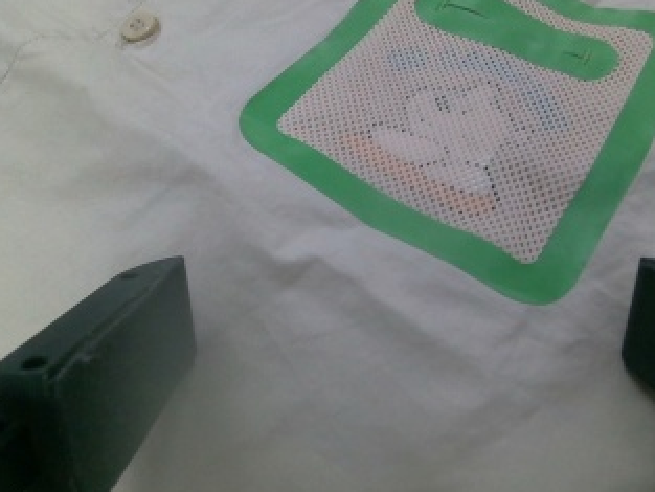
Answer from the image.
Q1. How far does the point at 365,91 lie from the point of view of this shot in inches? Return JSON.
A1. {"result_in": 4.8}

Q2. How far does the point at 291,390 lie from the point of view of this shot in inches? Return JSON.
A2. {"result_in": 3.5}

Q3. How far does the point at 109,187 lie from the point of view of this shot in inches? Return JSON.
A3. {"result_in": 4.4}

